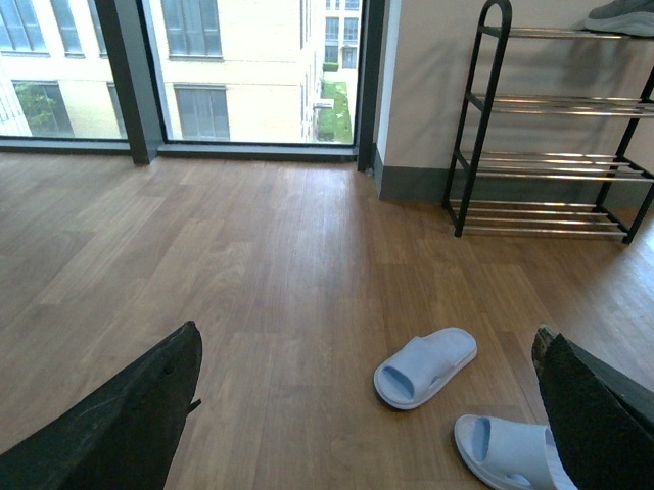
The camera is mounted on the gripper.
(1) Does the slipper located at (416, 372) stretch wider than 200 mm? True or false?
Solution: False.
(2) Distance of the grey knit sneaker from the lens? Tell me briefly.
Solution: Estimated at 914 mm.
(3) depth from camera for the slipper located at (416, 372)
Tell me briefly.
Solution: 662 mm, roughly.
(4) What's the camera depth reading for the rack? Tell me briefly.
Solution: About 1223 mm.
